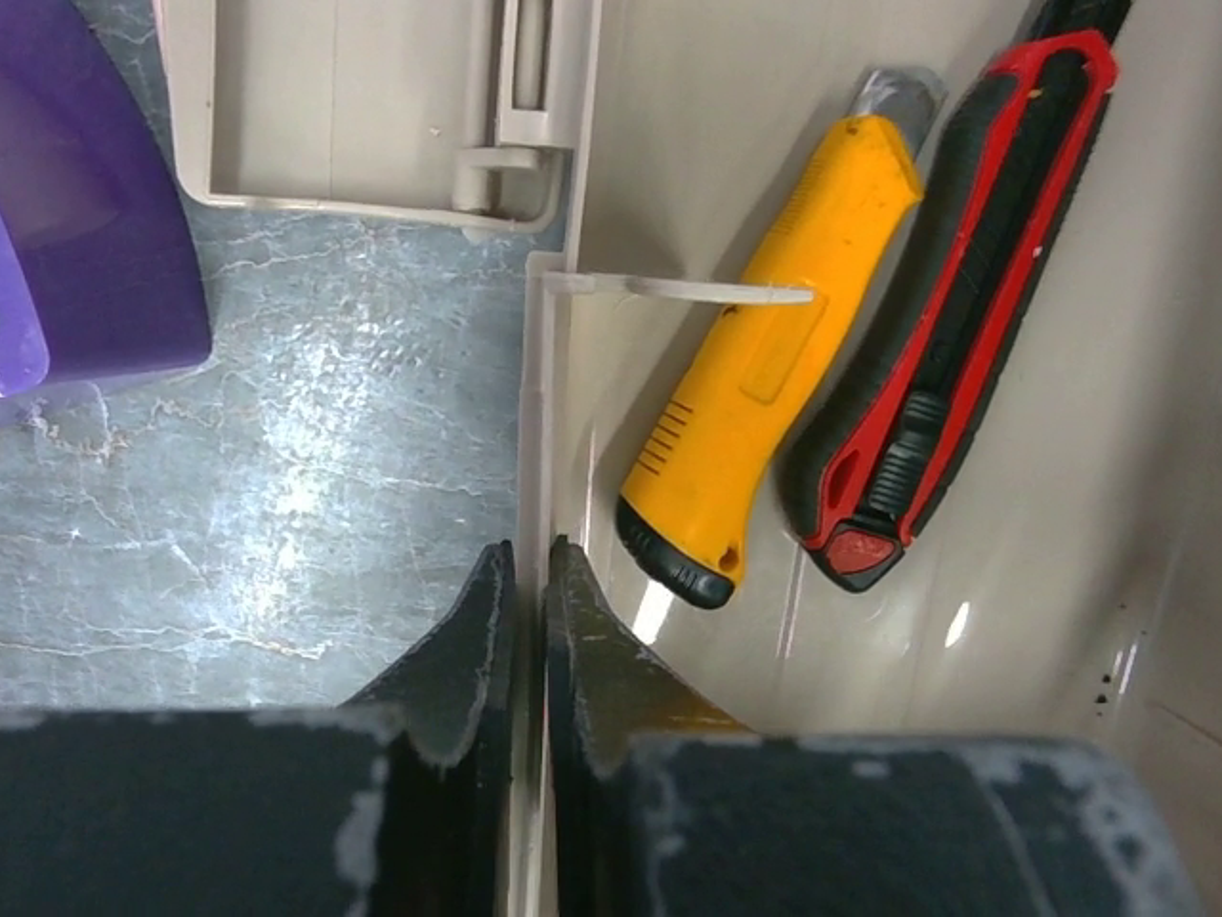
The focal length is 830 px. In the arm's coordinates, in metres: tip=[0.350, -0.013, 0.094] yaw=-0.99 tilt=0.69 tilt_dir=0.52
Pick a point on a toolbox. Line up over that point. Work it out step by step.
Toolbox: pixel (1100, 610)
Where the gripper would land: (519, 470)
Offset right in the image ~ 0.172 m
Offset up in the image ~ -0.044 m
Image right, in the arm's axes = (cos(yaw), sin(yaw)) = (cos(-0.99), sin(-0.99)) = (0.549, -0.836)
Image up, in the arm's axes = (-sin(yaw), cos(yaw)) = (0.836, 0.549)
Move = offset right * image right + offset up * image up = 0.172 * (0.549, -0.836) + (-0.044) * (0.836, 0.549) = (0.058, -0.168) m
New position = tip + move = (0.350, -0.013) + (0.058, -0.168) = (0.408, -0.181) m
Distance to move = sqrt(0.058**2 + (-0.168)**2) = 0.178 m
Lined up to begin with (within 0.02 m)? 0.178 >= 0.02, so no
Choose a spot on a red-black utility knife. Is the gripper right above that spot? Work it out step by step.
Red-black utility knife: pixel (871, 463)
Where the gripper would land: (519, 470)
Offset right in the image ~ 0.088 m
Offset up in the image ~ 0.006 m
Image right, in the arm's axes = (cos(yaw), sin(yaw)) = (cos(-0.99), sin(-0.99)) = (0.549, -0.836)
Image up, in the arm's axes = (-sin(yaw), cos(yaw)) = (0.836, 0.549)
Move = offset right * image right + offset up * image up = 0.088 * (0.549, -0.836) + 0.006 * (0.836, 0.549) = (0.053, -0.070) m
New position = tip + move = (0.350, -0.013) + (0.053, -0.070) = (0.403, -0.083) m
Distance to move = sqrt(0.053**2 + (-0.070)**2) = 0.088 m
Lined up (within 0.02 m)? 0.088 >= 0.02, so no
